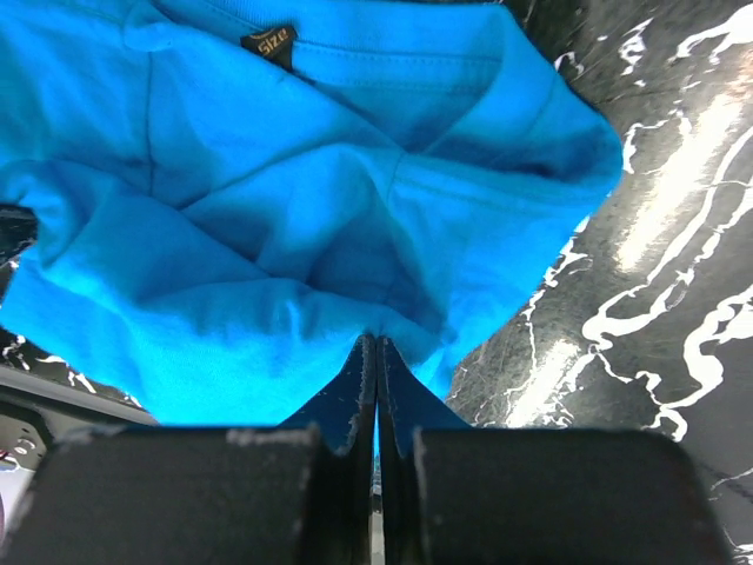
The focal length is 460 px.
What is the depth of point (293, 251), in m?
0.17
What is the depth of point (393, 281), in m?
0.17
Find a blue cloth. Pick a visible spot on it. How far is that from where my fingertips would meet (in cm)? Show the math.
Where the fingertips would meet: at (375, 347), depth: about 14.9 cm
Blue cloth: at (247, 214), depth: about 17.3 cm
Ahead = object depth - fingertip depth = 17.3 - 14.9 = 2.4 cm
Right of the fingertips: about -4.8 cm
Down from the fingertips: about -4.7 cm
Distance = sqrt(ahead^2 + right^2 + down^2) = sqrt(2.4^2 + (-4.8)^2 + (-4.7)^2) = 7.1 cm
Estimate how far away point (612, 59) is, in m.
0.13
